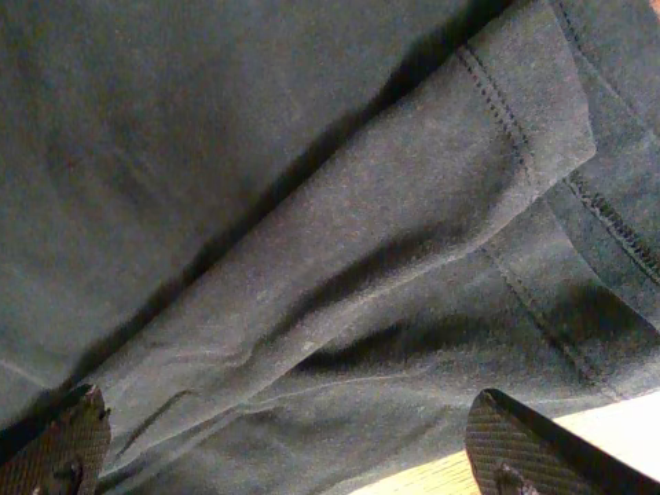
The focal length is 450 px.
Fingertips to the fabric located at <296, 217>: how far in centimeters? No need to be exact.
Roughly 8 cm.
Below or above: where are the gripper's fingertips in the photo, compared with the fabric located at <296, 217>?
Below.
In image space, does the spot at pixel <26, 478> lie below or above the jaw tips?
Below.
